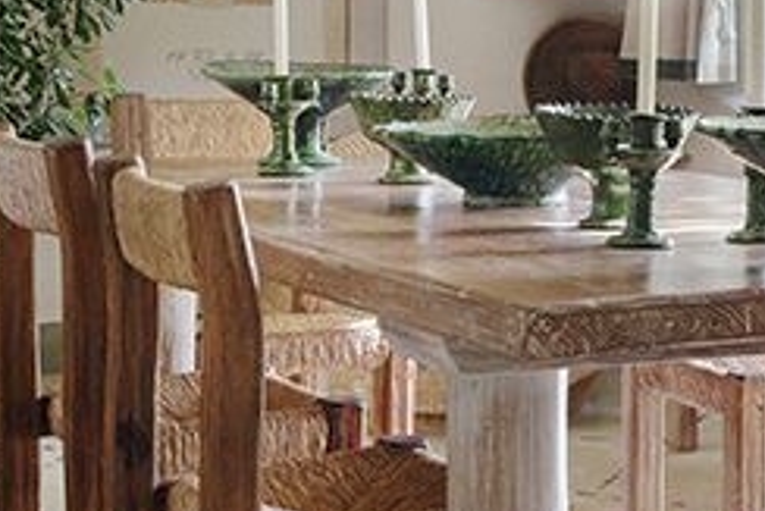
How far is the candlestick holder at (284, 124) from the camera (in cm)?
387.3
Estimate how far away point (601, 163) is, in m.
3.11
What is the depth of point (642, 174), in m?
2.92
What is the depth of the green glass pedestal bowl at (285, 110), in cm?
395.3
